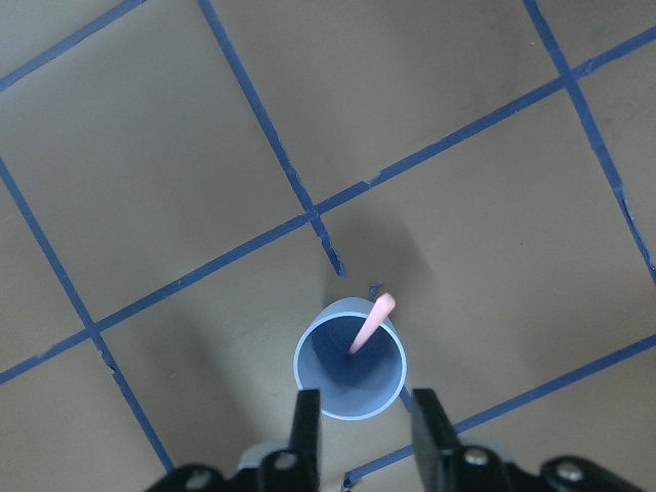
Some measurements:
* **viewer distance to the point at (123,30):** 41.8 centimeters
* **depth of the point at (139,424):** 45.8 centimeters
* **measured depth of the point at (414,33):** 40.0 centimeters
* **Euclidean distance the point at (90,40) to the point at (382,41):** 25.9 centimeters
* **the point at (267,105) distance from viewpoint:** 41.6 centimeters
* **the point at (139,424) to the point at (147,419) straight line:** 0.9 centimeters
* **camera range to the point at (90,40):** 42.1 centimeters
